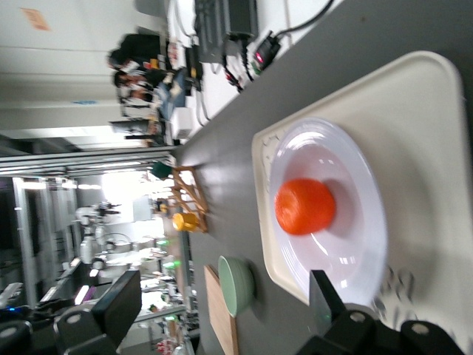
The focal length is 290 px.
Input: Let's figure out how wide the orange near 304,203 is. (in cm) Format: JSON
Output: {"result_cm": 6.9}
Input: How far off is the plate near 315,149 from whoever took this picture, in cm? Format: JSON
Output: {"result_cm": 34.4}
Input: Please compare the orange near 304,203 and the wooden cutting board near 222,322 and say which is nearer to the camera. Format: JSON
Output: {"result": "orange"}
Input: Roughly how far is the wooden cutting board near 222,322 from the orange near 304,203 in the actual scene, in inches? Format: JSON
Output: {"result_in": 30.4}
